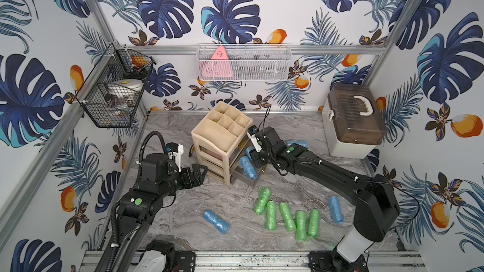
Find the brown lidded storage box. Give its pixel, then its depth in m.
(353, 117), 1.006 m
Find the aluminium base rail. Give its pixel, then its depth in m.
(283, 265), 0.771 m
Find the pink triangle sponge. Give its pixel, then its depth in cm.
(218, 67), 90.0 cm
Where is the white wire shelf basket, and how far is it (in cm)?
(249, 62), 105.2 cm
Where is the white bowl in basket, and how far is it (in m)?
(126, 88), 0.809 m
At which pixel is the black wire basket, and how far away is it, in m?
(110, 97), 0.958 m
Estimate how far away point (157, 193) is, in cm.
53.7
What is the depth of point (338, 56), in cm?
100.9
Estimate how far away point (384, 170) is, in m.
0.98
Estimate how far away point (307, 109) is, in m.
1.28
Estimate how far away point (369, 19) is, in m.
0.87
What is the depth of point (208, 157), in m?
0.86
